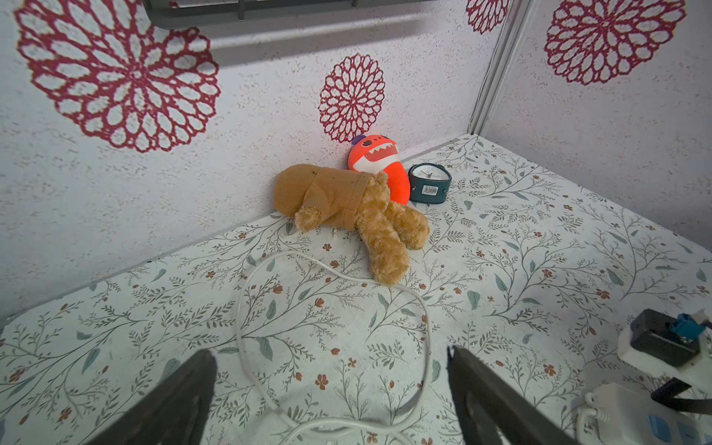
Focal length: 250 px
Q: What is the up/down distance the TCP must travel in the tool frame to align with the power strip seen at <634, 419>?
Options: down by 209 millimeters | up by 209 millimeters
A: down by 209 millimeters
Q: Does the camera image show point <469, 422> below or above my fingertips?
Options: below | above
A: below
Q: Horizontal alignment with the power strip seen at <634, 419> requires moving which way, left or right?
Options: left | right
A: right
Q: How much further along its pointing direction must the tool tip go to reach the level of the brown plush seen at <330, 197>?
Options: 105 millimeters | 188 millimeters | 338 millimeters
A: 338 millimeters
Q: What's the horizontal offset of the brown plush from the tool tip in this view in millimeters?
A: Left by 15 millimeters.
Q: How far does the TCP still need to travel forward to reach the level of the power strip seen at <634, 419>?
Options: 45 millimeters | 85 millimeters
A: 85 millimeters
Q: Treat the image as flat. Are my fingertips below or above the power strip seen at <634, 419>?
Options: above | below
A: above
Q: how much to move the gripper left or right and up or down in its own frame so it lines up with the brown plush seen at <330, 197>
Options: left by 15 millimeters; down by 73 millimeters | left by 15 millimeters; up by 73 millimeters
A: left by 15 millimeters; down by 73 millimeters
